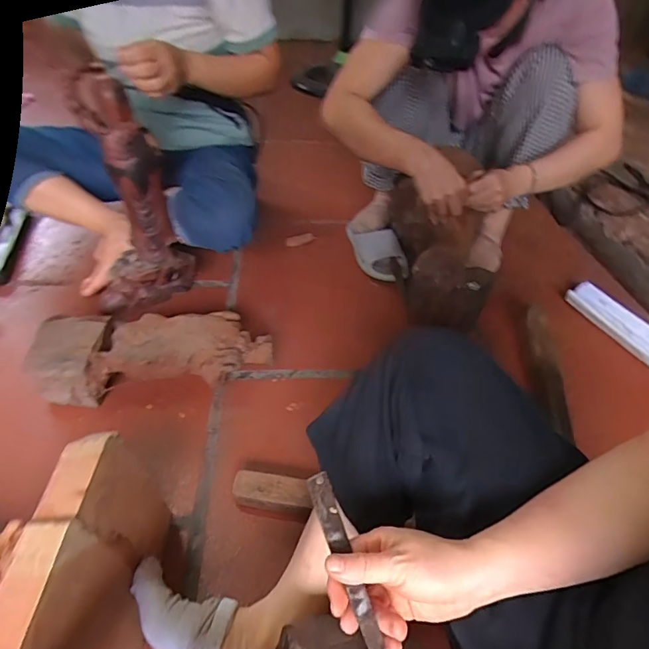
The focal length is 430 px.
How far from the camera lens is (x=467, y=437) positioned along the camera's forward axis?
0.429m

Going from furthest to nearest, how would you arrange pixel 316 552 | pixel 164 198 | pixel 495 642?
pixel 164 198, pixel 316 552, pixel 495 642

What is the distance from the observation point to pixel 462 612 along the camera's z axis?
34.9 centimetres

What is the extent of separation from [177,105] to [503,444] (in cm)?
86.6

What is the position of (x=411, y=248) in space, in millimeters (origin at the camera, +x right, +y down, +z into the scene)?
(206, -179, 1019)

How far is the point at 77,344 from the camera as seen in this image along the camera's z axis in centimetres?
70.8

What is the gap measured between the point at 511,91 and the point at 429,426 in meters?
0.695

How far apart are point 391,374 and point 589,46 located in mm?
741

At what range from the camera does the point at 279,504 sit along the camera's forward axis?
0.601 m

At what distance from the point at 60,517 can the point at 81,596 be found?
0.075m

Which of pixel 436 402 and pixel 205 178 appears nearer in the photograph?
pixel 436 402

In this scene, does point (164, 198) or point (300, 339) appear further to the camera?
point (300, 339)

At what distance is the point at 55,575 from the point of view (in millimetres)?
363

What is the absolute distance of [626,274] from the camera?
1.004m

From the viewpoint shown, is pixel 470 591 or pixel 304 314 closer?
pixel 470 591

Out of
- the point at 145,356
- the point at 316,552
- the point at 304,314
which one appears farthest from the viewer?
the point at 304,314

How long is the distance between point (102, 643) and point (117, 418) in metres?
0.342

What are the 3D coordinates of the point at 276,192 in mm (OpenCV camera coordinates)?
(-161, -442, 1451)

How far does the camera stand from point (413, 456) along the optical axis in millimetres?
439

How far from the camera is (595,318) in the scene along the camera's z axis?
2.948ft

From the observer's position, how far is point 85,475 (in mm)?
417

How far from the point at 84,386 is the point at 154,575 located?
328 millimetres

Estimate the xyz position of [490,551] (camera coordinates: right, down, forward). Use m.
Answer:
(0.132, 0.181, 0.344)
